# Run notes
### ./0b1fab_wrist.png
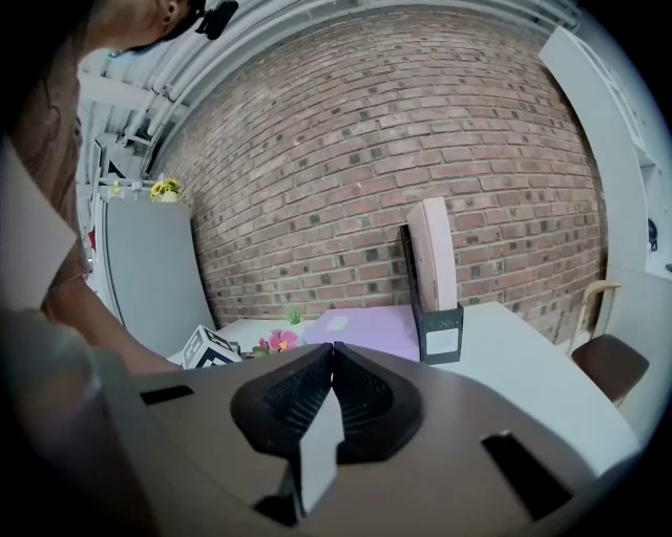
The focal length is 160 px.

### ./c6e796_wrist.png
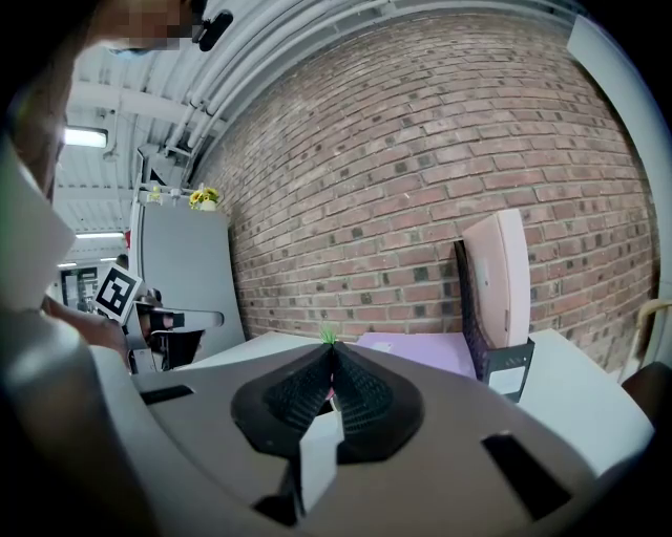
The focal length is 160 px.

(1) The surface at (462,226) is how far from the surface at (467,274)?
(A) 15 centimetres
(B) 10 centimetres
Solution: A
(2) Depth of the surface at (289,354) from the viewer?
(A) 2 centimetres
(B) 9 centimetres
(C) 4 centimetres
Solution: B
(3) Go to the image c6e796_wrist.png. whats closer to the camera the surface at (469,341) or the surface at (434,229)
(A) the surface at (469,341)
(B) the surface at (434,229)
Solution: A
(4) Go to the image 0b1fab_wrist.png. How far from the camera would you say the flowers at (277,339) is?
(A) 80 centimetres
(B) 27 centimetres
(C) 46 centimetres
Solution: B
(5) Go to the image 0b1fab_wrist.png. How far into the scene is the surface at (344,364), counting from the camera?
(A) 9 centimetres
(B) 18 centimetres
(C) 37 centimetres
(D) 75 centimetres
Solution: A
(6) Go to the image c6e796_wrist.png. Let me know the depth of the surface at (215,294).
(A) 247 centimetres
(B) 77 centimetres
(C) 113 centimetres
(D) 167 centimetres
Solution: B
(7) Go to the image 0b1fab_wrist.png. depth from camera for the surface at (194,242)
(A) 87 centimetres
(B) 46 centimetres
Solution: A
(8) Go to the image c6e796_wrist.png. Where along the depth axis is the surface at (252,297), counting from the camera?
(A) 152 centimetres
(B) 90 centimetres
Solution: B
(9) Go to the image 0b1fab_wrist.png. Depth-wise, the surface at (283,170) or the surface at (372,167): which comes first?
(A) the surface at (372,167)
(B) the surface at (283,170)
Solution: A
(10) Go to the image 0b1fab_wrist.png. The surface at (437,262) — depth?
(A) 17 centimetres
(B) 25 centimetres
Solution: B
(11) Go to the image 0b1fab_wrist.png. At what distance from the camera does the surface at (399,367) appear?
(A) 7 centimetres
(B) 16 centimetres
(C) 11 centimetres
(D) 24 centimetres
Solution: A
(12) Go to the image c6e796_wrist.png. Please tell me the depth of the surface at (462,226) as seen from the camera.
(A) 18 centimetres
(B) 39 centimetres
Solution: B
